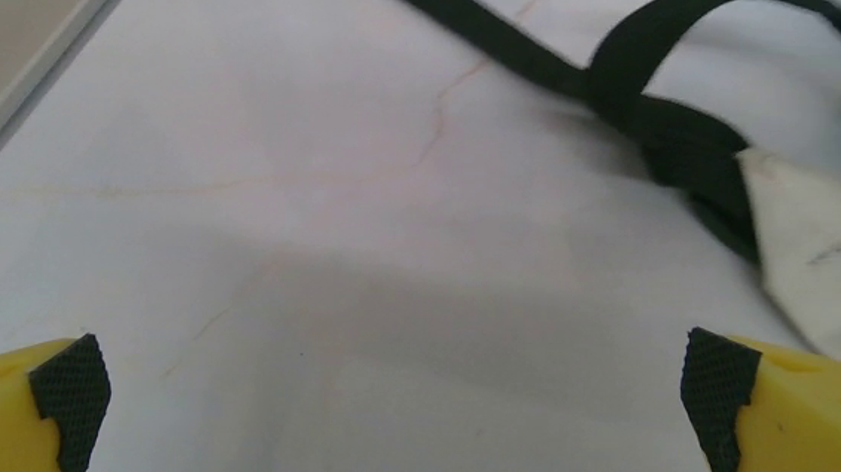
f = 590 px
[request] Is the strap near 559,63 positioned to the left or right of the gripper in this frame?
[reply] Right, no doubt.
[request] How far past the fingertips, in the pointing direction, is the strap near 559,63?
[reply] The strap near 559,63 is 150 mm ahead.
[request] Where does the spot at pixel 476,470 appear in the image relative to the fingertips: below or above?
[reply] The spot at pixel 476,470 appears below the fingertips in the image.
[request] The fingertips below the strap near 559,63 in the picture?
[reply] Yes.
